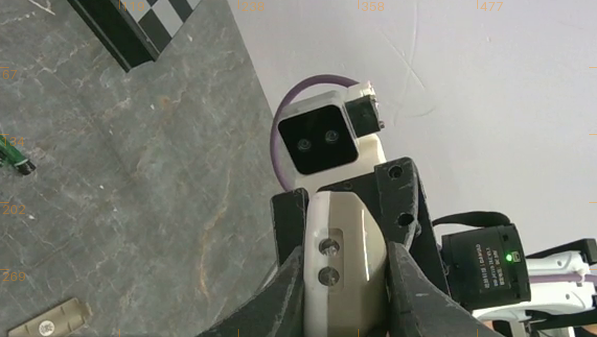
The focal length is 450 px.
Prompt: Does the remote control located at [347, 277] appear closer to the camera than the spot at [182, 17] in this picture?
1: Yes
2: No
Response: 1

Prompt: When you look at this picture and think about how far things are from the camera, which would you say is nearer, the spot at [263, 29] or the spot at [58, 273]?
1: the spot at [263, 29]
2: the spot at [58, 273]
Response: 2

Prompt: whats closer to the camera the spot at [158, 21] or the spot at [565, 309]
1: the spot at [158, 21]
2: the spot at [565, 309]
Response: 2

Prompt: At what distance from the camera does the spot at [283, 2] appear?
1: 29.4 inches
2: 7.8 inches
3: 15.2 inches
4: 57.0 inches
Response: 1

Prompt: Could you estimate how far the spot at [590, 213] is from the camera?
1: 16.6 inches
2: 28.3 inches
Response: 2

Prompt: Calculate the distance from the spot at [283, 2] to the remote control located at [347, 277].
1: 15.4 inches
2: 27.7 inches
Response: 2

